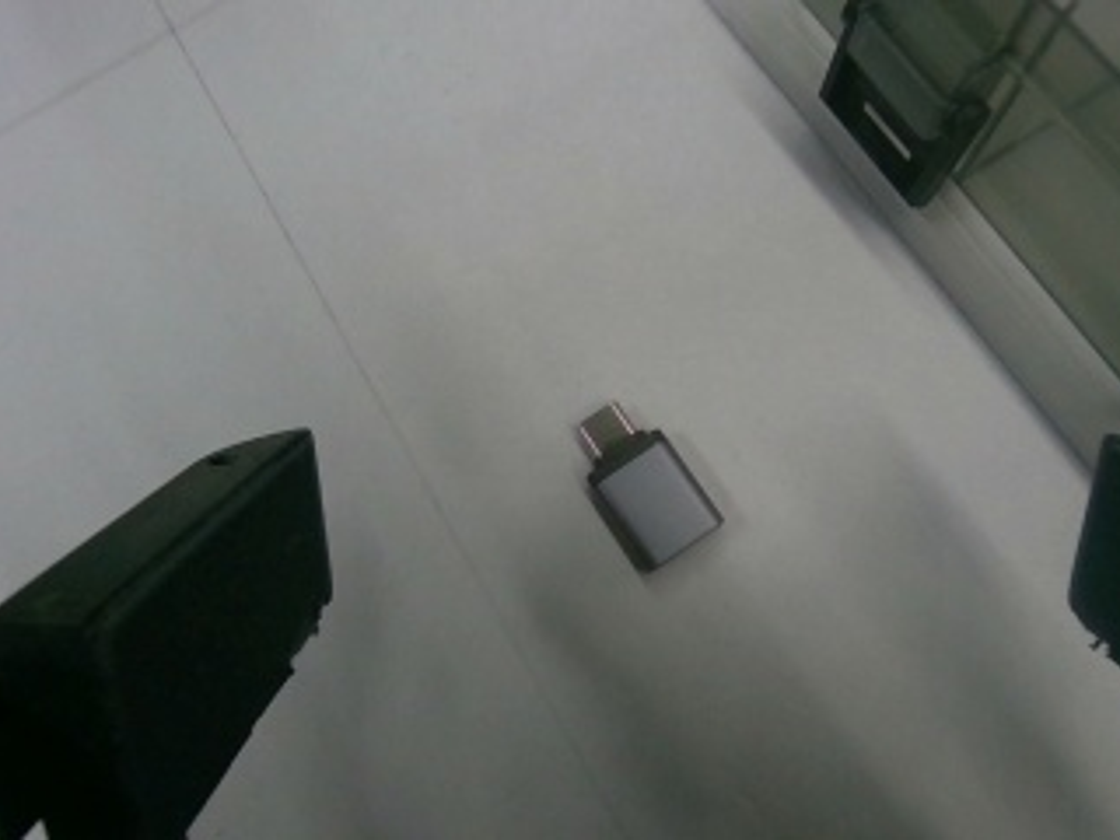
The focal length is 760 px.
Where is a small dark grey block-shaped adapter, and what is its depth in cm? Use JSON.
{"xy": [656, 505], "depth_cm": 11.9}
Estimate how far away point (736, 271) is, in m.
0.13
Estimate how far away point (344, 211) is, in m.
0.14
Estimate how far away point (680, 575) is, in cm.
12.3
